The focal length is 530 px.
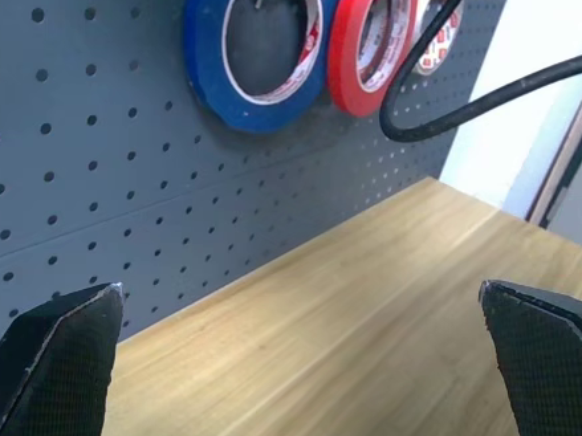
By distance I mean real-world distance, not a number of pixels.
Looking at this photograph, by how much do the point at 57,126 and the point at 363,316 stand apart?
269mm

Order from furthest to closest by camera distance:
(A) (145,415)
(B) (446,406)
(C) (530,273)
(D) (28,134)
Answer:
(C) (530,273), (B) (446,406), (A) (145,415), (D) (28,134)

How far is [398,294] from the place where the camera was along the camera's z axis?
1.474 ft

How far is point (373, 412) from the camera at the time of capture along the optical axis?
1.100 feet

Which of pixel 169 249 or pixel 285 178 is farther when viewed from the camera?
pixel 285 178

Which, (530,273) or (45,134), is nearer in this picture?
(45,134)

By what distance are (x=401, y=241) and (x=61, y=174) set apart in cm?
35.0

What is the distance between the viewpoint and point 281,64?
328mm

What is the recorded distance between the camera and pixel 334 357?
1.214ft

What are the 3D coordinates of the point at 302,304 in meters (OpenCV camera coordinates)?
(0.009, 0.068, 0.410)

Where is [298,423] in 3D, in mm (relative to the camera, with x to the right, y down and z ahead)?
(5, 128, 316)

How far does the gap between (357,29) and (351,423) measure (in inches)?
9.70

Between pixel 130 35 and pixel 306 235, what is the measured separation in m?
0.285

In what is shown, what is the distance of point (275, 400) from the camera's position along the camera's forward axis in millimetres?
326

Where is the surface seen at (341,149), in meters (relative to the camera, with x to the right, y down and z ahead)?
(0.046, -0.063, 0.492)

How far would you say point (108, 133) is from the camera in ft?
0.857

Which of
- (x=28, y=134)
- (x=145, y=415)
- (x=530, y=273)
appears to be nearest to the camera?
(x=28, y=134)

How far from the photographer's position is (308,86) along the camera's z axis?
343mm

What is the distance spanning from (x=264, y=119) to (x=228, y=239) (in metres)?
0.121

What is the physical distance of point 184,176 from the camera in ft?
1.089

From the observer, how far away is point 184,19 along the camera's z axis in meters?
0.261

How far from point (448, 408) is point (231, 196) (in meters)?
0.213

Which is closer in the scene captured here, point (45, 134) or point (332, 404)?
point (45, 134)
